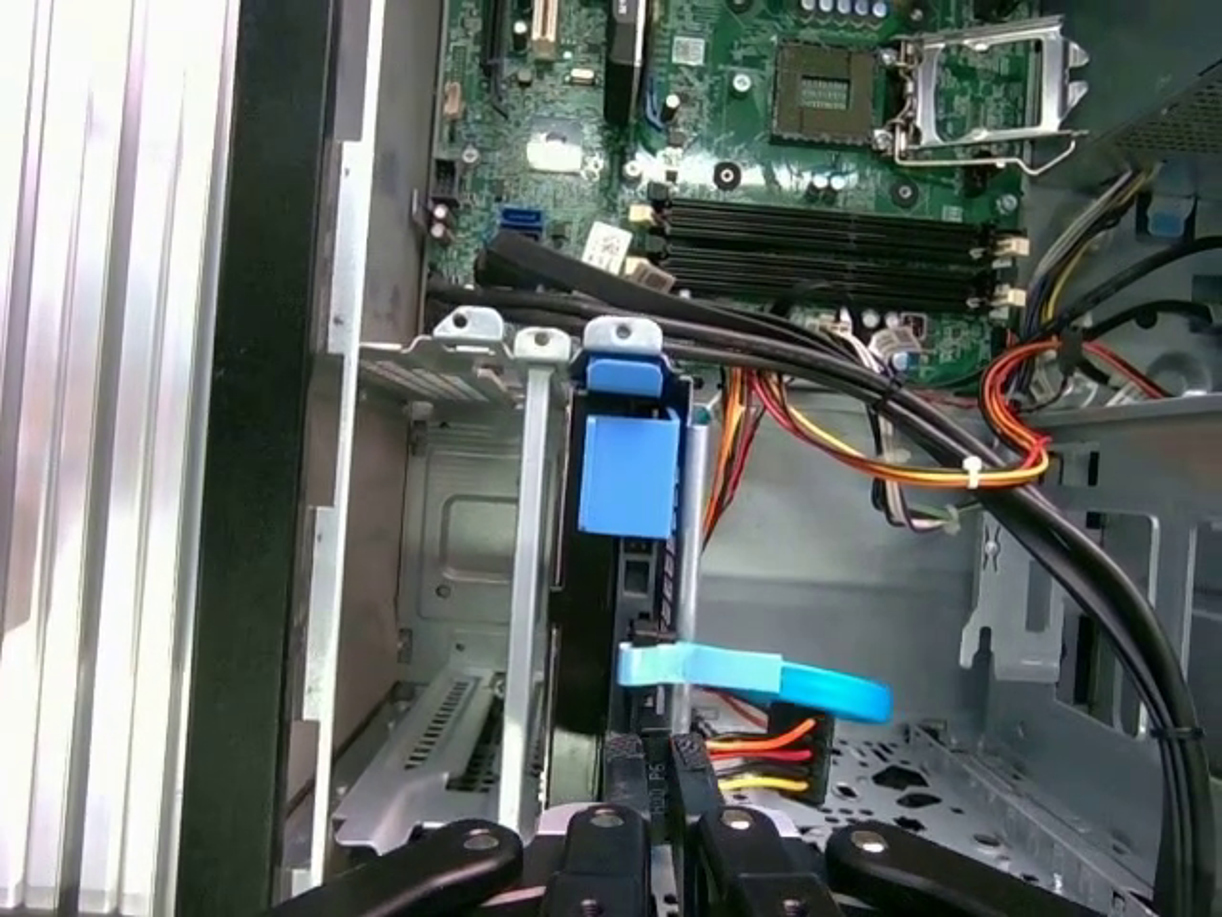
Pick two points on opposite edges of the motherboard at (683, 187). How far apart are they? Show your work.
True span ~ 24.3 cm
Edges: (432, 184), (1021, 193)
Span in pixels = sqrt((1021 - 432)**2 + (193 - 184)**2) = 589 px
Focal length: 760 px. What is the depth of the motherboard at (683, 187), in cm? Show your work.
Distance = focal length * true span / span in pixels = 760 * 24.3 / 589 = 31.4 cm
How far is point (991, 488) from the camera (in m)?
0.230
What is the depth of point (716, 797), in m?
0.123
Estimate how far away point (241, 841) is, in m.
0.148
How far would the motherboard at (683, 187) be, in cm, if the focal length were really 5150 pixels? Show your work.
Distance = focal length * true span / span in pixels = 5150 * 24.3 / 589 = 212.5 cm
